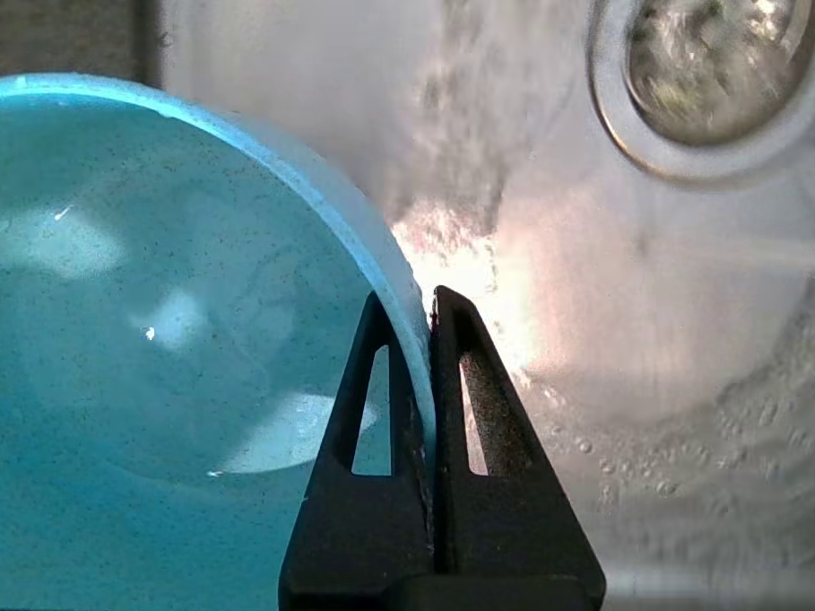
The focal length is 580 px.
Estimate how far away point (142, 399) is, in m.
0.21
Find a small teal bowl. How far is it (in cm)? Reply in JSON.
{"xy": [101, 261], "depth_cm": 19.7}
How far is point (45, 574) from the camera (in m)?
0.18
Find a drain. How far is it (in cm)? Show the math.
Pixel: (719, 46)
Opposite edges: (627, 70), (804, 70)
Apparent span = 804 - 627 = 177 px
True span: about 7.8 cm
Depth = focal length * true span / apparent span = 580 * 7.8 / 177 = 25.6 cm
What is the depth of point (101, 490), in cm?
20.9
